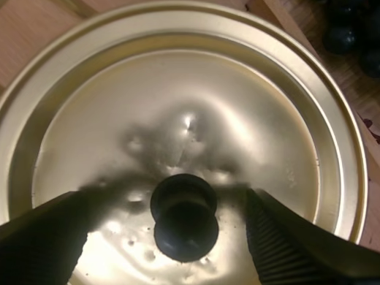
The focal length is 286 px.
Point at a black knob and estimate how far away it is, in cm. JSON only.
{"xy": [184, 216], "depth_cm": 9.8}
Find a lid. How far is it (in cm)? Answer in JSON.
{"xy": [179, 98], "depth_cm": 12.2}
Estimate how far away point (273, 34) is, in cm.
12.1
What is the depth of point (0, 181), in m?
0.116
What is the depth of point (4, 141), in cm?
11.4
